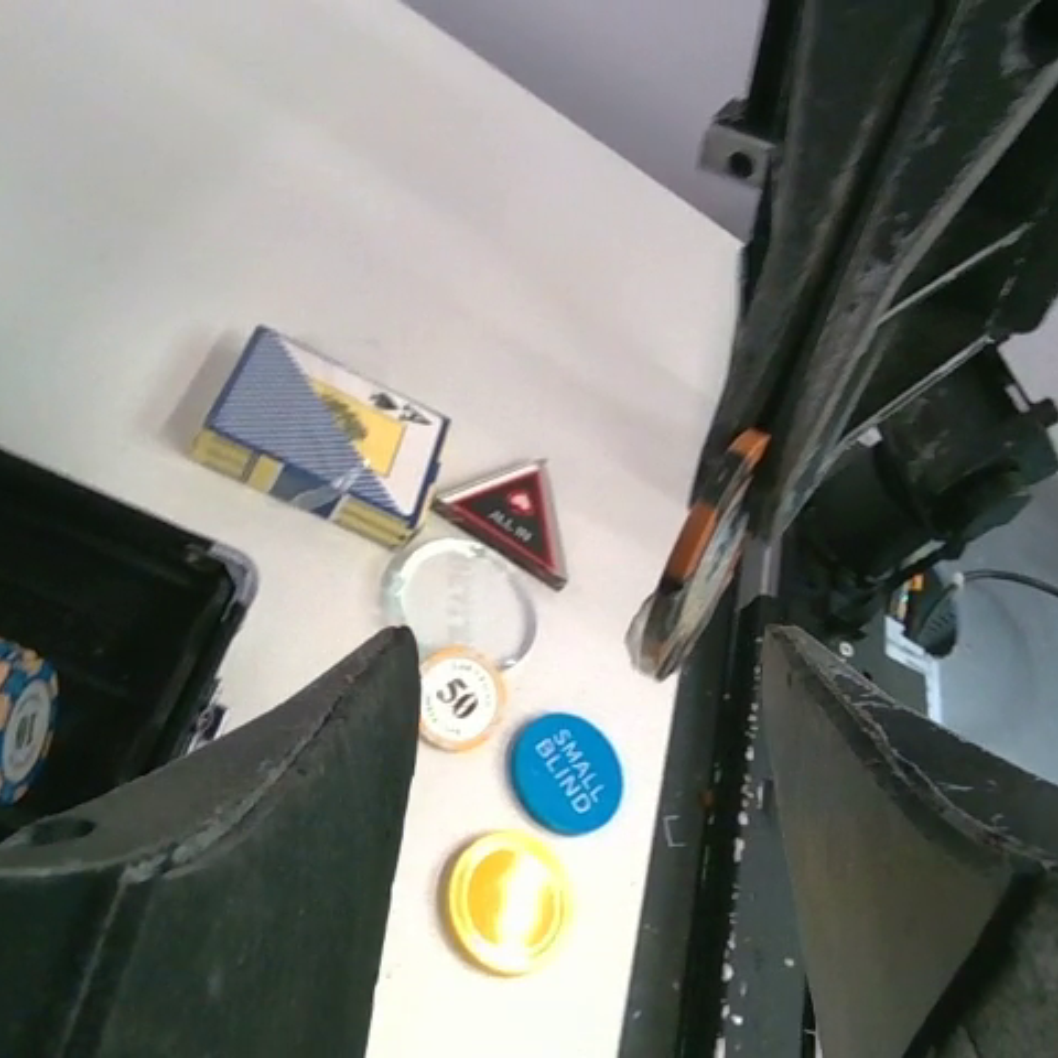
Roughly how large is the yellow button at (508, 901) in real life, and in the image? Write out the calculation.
True size ≈ 4.9 cm
Edges: (508, 832), (508, 975)
Apparent size = 975 - 832 = 143 px
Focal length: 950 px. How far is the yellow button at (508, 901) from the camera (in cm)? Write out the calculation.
Depth = focal length · true size / apparent size = 950 · 4.9 / 143 = 32.6 cm
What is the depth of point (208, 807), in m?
0.079
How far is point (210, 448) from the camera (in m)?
0.364
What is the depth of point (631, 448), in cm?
51.9
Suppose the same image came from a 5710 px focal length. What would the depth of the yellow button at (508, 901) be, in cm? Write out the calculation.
Depth = focal length · true size / apparent size = 5710 · 4.9 / 143 = 195.7 cm
